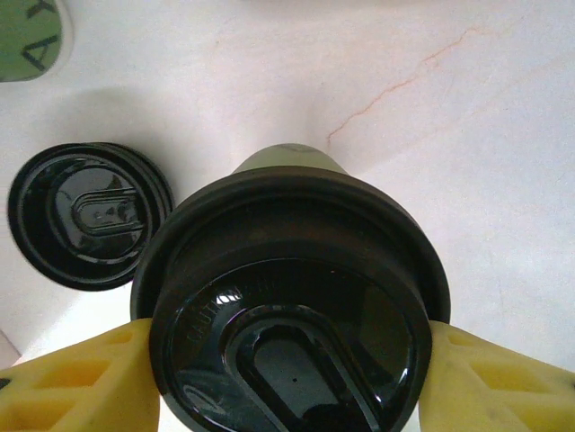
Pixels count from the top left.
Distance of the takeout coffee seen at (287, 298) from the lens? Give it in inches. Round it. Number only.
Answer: 3
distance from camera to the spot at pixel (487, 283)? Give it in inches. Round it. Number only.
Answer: 10
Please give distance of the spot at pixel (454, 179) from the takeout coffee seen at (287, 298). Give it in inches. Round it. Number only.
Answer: 8
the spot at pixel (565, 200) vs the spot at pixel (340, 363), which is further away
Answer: spot at pixel (565, 200)
